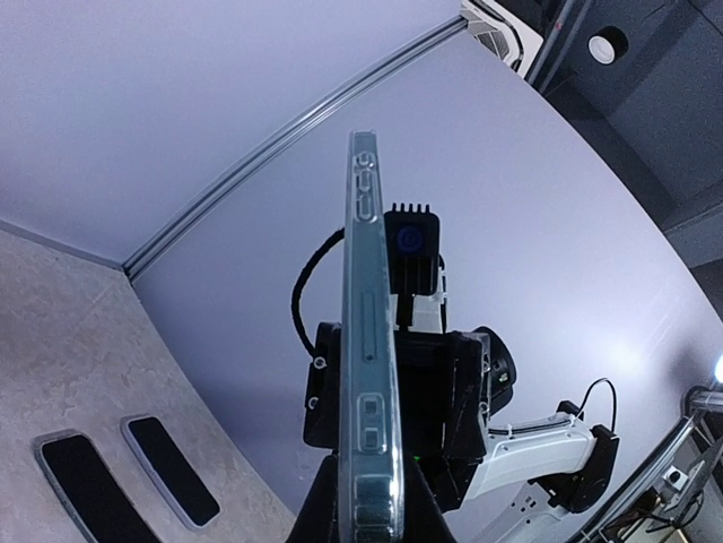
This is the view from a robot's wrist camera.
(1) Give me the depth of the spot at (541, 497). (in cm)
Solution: Roughly 40.0 cm.
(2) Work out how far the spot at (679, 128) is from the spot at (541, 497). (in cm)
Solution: Roughly 301.4 cm.
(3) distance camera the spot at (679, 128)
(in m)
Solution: Roughly 2.132 m.
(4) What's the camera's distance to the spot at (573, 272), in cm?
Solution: Roughly 71.2 cm.
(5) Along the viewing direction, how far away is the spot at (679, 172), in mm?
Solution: Roughly 2378 mm.
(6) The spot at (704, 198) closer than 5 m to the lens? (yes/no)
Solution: Yes.
